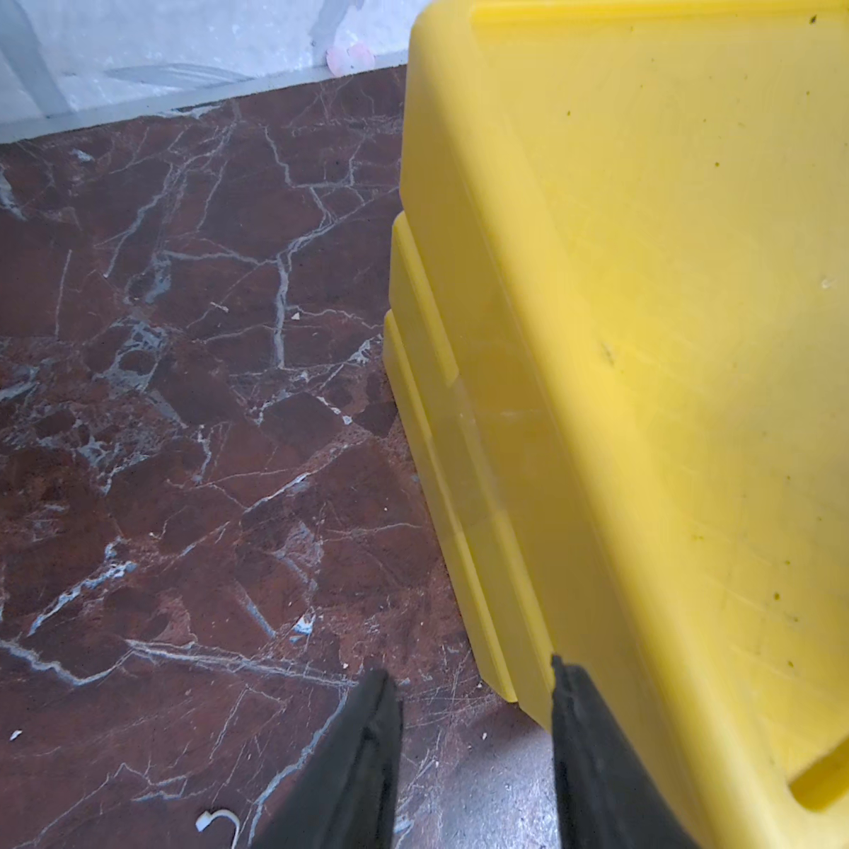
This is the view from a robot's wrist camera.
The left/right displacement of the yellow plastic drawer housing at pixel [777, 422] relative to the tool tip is 7.6 centimeters to the right.
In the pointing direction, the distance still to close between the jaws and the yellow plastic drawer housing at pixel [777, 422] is 4.4 centimeters.
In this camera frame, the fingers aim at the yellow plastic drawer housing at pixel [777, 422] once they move up.
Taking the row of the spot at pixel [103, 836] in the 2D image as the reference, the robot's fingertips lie above it.
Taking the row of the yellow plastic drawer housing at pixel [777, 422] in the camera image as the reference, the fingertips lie below it.
